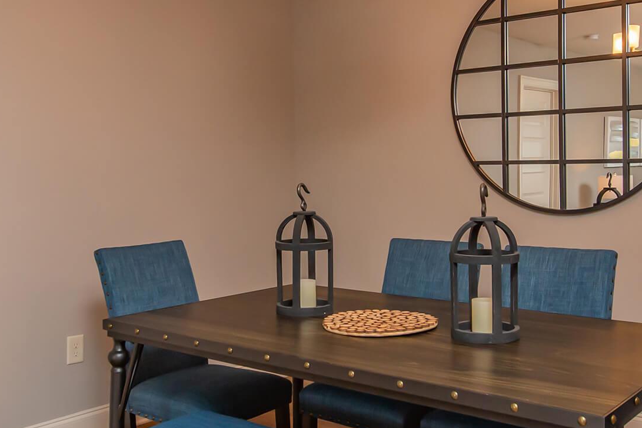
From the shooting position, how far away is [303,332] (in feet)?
7.36

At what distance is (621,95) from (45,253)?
254 centimetres

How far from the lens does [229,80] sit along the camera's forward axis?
420 centimetres

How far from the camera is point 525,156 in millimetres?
3589

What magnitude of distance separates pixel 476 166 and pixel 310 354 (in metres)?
1.99

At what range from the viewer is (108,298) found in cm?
275

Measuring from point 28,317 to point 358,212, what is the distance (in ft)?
5.82

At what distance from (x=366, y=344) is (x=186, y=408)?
790mm

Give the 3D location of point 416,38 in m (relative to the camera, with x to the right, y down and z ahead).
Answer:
(0.49, -0.89, 3.98)

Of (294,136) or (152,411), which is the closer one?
(152,411)

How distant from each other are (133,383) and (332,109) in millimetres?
2123

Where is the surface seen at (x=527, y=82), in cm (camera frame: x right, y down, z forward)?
(94, -60, 356)

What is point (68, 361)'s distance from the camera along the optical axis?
347 cm

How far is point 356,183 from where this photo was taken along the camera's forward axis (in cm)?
427

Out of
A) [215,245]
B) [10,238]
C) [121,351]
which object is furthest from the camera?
[215,245]

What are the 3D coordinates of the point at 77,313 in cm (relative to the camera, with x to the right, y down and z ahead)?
(-108, 44, 349)

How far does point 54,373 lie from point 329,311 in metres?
1.53

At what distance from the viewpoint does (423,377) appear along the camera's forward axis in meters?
1.76

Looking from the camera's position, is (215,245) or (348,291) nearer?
(348,291)

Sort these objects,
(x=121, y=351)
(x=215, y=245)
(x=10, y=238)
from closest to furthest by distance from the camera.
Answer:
(x=121, y=351), (x=10, y=238), (x=215, y=245)

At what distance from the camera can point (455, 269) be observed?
2.14 metres

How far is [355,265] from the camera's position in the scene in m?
4.31
